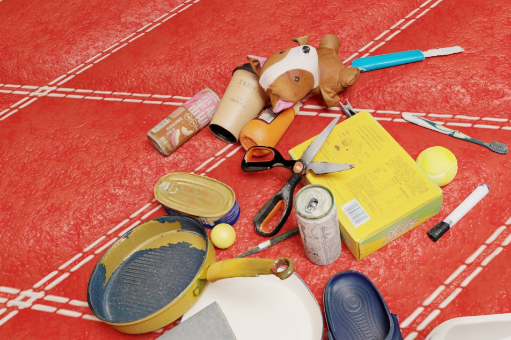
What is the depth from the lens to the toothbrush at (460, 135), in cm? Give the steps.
Edge pixels: (402, 116), (507, 150)
Actual size parallel to the image plane ≈ 19.3 cm
Apparent size = √((507 - 402)² + (150 - 116)²) = 110 px
Focal length ≈ 490 px
Depth = focal length · actual size / apparent size = 490 · 19.3 / 110 = 86.0 cm
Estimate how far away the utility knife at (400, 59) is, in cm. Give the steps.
Edge pixels: (351, 66), (462, 47)
Actual size parallel to the image plane ≈ 22.2 cm
Apparent size = √((462 - 351)² + (66 - 47)²) = 113 px
Depth = focal length · actual size / apparent size = 490 · 22.2 / 113 = 96.3 cm
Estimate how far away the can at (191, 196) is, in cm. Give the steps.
Edge pixels: (156, 183), (239, 215)
Actual size parallel to the image plane ≈ 15.1 cm
Apparent size = √((239 - 156)² + (215 - 183)²) = 89 px
Depth = focal length · actual size / apparent size = 490 · 15.1 / 89 = 83.1 cm
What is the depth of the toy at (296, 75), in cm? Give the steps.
Edge pixels: (253, 69), (359, 70)
Actual size parallel to the image plane ≈ 19.1 cm
Apparent size = √((359 - 253)² + (70 - 69)²) = 106 px
Depth = focal length · actual size / apparent size = 490 · 19.1 / 106 = 88.3 cm
